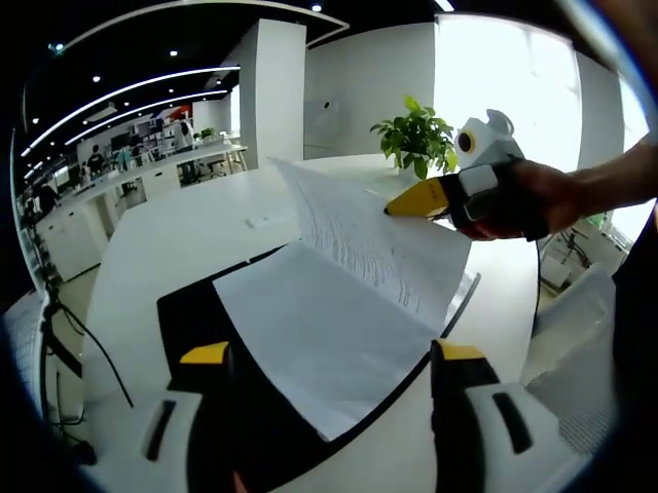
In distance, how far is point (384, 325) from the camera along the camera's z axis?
0.26 meters

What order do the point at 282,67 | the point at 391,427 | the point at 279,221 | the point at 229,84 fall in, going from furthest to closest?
the point at 229,84, the point at 282,67, the point at 279,221, the point at 391,427

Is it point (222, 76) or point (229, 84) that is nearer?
point (222, 76)

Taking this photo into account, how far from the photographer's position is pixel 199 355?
0.262 feet

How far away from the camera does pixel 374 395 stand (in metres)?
0.18

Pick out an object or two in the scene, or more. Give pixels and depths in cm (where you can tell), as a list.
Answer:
- potted plant (415, 138): 74.5 cm
- lifted page (360, 231)

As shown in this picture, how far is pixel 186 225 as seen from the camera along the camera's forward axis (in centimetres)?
48.7

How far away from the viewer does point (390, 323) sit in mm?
257

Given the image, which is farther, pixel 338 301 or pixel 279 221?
pixel 279 221

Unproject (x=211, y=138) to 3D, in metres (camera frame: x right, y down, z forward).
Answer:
(-2.555, -2.303, 3.664)

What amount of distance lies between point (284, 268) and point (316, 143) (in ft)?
11.50

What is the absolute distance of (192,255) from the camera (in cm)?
37.6

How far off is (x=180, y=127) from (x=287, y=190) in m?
4.18

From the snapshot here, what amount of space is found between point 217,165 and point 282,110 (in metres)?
1.93

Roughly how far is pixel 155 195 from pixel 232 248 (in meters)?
2.04

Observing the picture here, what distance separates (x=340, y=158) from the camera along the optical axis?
125.8cm

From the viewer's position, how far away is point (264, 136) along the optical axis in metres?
2.45

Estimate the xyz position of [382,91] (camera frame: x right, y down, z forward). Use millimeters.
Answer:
(669, -2017, 2241)
